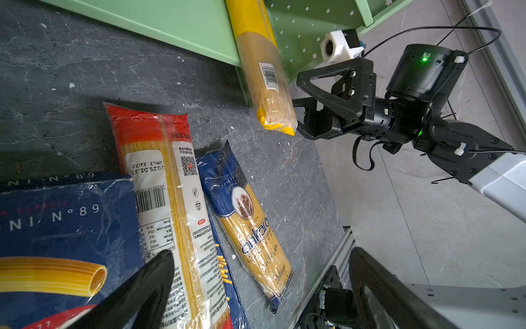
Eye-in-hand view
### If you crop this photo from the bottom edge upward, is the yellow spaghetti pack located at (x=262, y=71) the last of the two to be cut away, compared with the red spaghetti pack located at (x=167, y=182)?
Yes

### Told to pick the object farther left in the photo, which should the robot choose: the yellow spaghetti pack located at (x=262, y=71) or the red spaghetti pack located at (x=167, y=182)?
The red spaghetti pack

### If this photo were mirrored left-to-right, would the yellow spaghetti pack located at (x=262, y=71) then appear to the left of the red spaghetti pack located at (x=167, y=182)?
Yes

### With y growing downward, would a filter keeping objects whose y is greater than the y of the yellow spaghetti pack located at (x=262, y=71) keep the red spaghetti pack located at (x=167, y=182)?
Yes

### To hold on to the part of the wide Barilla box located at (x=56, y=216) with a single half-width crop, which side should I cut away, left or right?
Right

